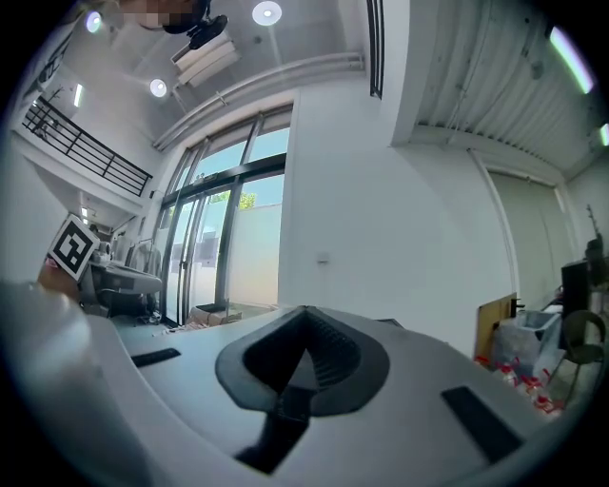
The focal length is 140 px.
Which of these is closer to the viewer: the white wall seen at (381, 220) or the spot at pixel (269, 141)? The white wall seen at (381, 220)
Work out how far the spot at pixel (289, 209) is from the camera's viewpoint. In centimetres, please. 134.9 cm
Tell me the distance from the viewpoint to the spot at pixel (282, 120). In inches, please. 98.7 in
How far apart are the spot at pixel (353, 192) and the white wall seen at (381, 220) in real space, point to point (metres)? 0.350 m
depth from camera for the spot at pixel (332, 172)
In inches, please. 52.8 in
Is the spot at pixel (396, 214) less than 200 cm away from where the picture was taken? Yes
